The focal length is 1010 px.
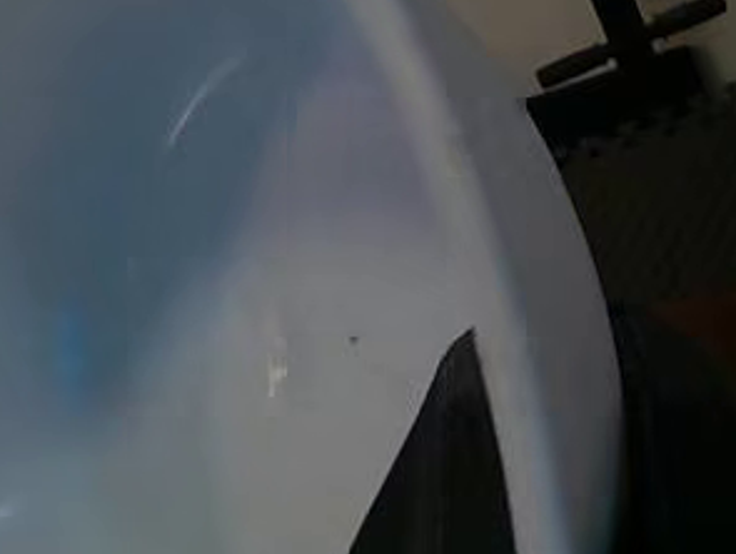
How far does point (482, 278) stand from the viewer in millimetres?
65

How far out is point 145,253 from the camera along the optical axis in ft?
0.533

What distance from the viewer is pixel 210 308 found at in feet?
0.522

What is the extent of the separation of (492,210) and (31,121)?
0.109 meters

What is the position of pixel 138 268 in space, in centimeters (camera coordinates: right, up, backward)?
(-3.6, 0.2, -16.4)

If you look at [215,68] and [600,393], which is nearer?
[600,393]

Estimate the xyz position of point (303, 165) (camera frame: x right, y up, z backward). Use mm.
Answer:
(-9, 15, -139)

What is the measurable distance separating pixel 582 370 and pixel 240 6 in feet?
0.248

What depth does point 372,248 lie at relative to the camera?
0.439ft

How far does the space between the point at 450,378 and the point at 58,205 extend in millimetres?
99

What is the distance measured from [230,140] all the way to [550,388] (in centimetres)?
9.0

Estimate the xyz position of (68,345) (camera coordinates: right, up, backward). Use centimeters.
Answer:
(-5.0, -1.1, -17.4)

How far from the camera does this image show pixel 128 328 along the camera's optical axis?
168mm

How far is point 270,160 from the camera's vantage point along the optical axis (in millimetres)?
143

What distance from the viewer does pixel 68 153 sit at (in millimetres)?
158

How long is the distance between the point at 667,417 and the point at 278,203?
7.9cm

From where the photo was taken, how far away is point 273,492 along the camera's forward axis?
0.155 m

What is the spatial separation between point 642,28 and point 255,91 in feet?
3.270

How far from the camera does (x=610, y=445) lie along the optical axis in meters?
0.075

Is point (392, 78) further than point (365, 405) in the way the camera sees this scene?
No

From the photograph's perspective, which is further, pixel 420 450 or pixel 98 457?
pixel 98 457
